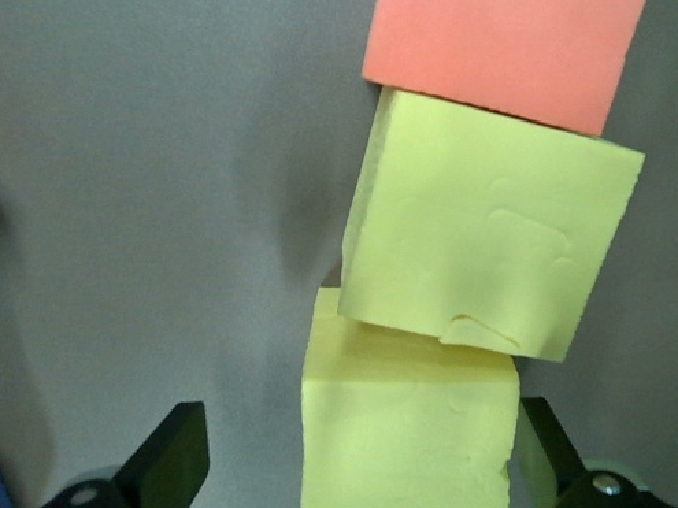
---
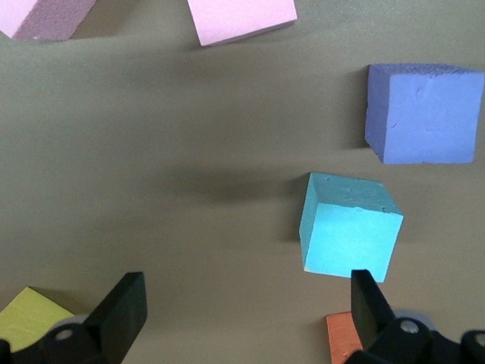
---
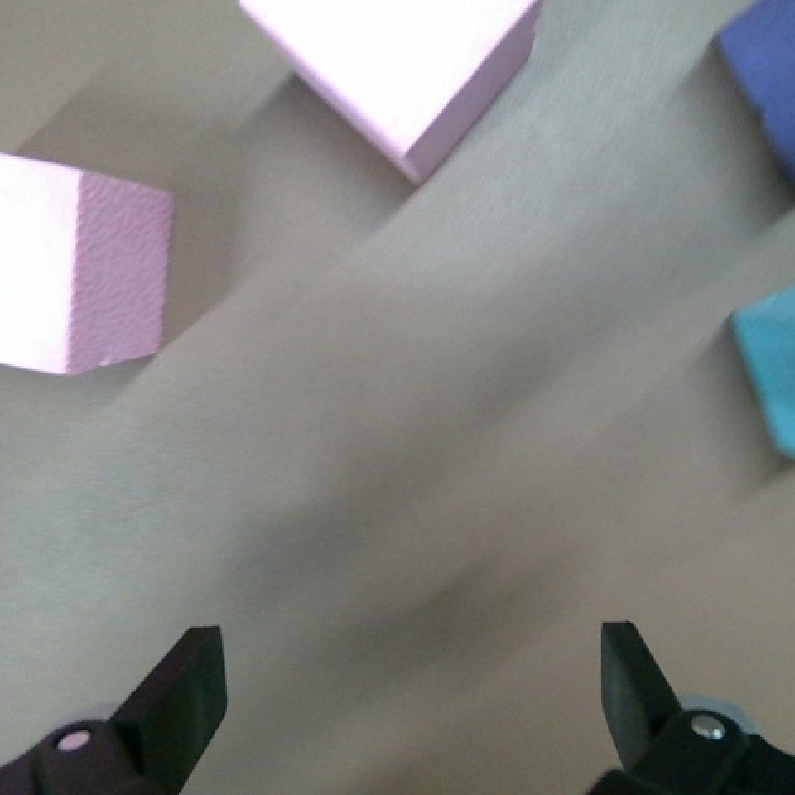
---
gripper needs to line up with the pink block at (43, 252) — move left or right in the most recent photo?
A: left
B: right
A
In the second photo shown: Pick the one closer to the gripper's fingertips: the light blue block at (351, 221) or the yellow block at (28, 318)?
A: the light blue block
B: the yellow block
A
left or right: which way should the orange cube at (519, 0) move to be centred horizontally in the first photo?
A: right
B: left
B
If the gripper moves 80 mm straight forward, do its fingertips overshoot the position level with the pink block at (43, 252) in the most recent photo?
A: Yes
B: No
A
